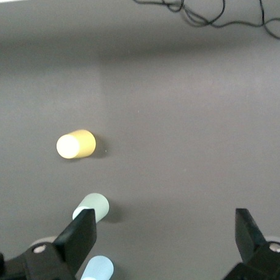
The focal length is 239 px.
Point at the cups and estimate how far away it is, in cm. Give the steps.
Location: (76, 145)
Edges: (56, 148), (95, 141)
Size in pixels = √((95 - 56)² + (148 - 141)²) = 40 px
Actual size ≈ 10.3 cm
Depth = focal length · actual size / size in pixels = 239 · 10.3 / 40 = 61.5 cm
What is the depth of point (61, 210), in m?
0.667
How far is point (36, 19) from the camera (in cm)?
64.1
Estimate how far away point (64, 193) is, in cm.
66.4
